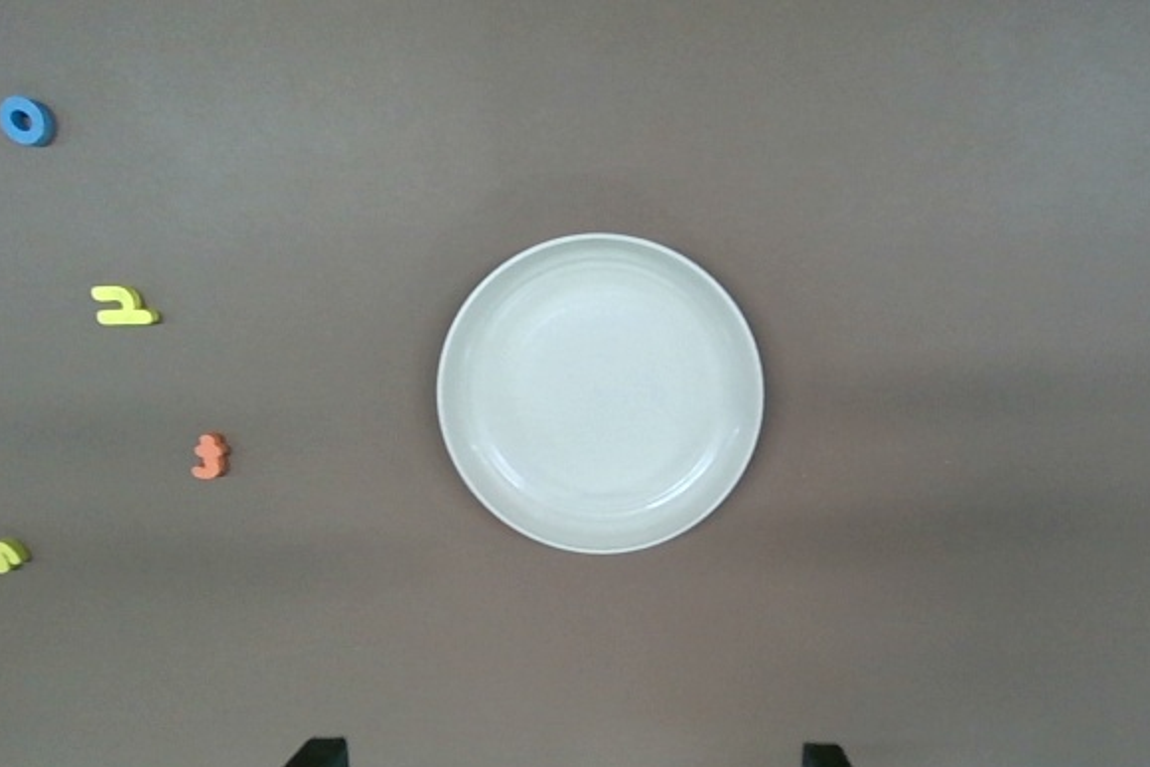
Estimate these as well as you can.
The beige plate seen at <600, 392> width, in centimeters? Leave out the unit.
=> 19.8
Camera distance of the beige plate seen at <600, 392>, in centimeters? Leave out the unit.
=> 48.6
